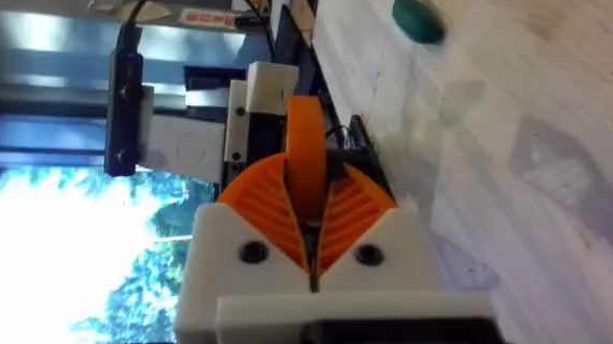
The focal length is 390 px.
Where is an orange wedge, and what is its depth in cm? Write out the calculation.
Position in the image: (305, 158)
Opposite edges: (286, 159), (325, 159)
Size in pixels = 325 - 286 = 39 px
Actual size ≈ 1.9 cm
Depth = focal length · actual size / size in pixels = 390 · 1.9 / 39 = 19.0 cm
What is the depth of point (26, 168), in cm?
328.4
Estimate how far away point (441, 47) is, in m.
0.372
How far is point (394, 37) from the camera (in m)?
0.482
